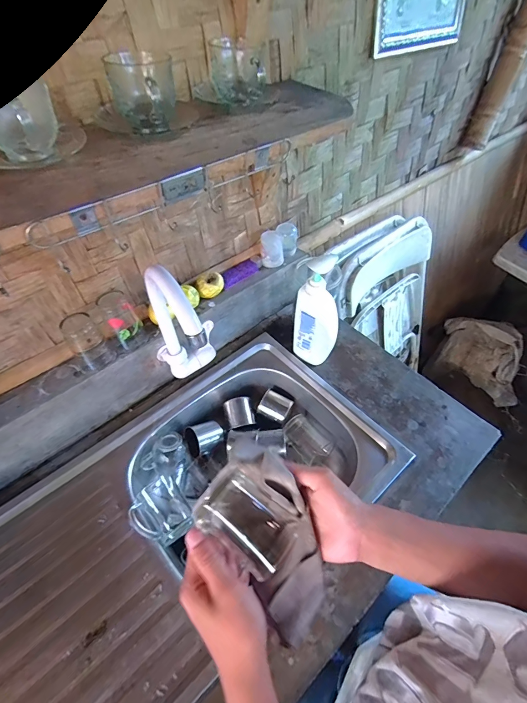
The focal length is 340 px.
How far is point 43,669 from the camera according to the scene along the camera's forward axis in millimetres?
447

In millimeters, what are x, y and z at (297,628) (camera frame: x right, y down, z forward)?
(35, 278, 346)

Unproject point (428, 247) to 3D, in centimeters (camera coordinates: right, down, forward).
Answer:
(51.9, -32.8, 108.6)

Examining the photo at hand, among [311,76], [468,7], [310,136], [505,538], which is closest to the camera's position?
[505,538]

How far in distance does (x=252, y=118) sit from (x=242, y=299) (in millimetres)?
336

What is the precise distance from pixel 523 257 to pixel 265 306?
121.0cm

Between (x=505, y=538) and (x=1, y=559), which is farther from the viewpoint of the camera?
(x=1, y=559)

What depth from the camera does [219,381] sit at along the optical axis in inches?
29.68

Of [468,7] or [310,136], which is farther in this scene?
[468,7]

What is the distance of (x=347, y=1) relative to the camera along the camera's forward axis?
66.3cm

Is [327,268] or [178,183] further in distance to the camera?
[327,268]

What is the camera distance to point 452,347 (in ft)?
5.341

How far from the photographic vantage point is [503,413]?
1.601 meters

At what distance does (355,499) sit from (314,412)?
0.356m

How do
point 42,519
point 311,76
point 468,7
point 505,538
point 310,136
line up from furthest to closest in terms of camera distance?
point 468,7, point 311,76, point 42,519, point 310,136, point 505,538

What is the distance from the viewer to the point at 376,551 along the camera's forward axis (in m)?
0.360

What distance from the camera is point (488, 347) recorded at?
4.957 feet

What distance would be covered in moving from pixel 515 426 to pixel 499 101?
1324mm

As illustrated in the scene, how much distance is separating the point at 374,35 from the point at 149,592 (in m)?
1.128

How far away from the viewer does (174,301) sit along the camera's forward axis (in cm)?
38.3

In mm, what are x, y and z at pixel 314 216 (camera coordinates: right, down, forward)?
(129, -343, 875)

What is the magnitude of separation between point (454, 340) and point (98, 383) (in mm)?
1548

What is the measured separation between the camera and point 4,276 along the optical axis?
51.2 centimetres
